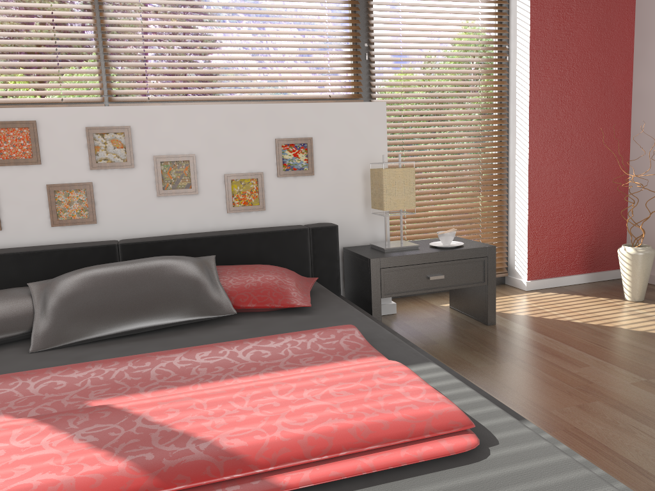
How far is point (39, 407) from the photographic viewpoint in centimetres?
141

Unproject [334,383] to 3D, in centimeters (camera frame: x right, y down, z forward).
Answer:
(2, 34, 142)

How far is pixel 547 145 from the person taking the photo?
358 cm

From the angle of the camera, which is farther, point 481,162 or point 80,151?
point 481,162

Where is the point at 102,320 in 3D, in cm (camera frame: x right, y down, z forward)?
(-79, 27, 200)

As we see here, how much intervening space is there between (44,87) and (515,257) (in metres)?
2.96

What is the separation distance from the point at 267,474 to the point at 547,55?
325cm

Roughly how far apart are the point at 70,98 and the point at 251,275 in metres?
1.43

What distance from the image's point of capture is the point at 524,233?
3662mm

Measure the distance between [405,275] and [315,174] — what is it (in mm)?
736

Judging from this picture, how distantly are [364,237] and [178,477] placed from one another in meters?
2.24

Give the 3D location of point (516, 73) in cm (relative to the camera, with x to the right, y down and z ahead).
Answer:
(120, -109, 359)

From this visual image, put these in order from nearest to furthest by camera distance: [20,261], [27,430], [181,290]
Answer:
1. [27,430]
2. [181,290]
3. [20,261]

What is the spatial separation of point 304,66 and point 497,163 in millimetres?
1419

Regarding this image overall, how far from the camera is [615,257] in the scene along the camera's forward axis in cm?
387

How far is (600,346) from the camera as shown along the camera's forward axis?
2602 mm

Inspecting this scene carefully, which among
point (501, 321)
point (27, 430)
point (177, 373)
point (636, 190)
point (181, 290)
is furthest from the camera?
point (636, 190)

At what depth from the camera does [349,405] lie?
1.29 meters

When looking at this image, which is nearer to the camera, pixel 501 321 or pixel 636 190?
pixel 501 321

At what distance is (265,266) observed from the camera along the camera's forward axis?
2.47 metres

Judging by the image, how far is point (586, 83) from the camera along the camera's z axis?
11.8 feet

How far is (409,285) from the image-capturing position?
2818 mm
